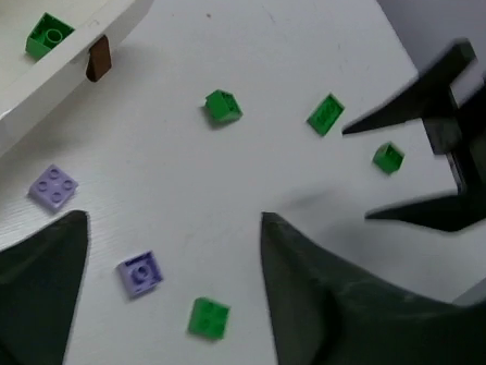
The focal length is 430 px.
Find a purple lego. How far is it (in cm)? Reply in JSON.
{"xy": [141, 275], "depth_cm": 40.5}
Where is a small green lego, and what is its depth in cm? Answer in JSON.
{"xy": [329, 109], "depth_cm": 60.0}
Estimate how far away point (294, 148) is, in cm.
55.8
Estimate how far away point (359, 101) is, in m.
0.650
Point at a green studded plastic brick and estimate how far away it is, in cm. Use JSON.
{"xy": [209, 315], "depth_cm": 41.0}
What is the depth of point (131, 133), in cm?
46.7
